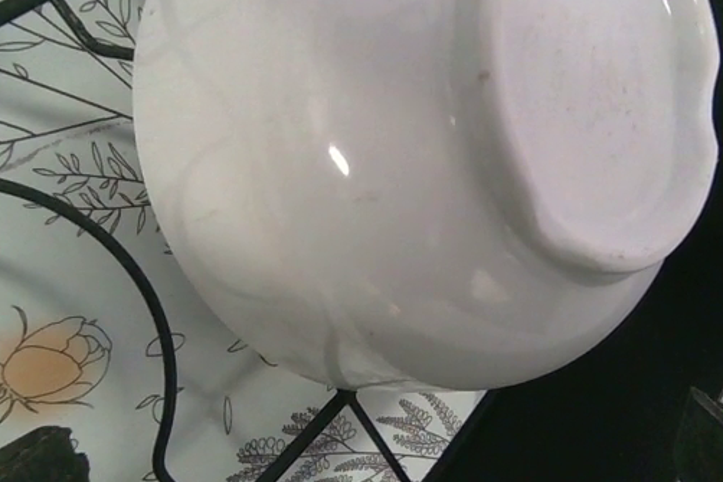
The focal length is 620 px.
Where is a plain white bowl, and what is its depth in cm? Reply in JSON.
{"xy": [418, 134], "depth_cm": 7.9}
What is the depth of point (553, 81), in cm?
8.2
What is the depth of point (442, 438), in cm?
17.3
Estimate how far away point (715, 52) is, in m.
0.10
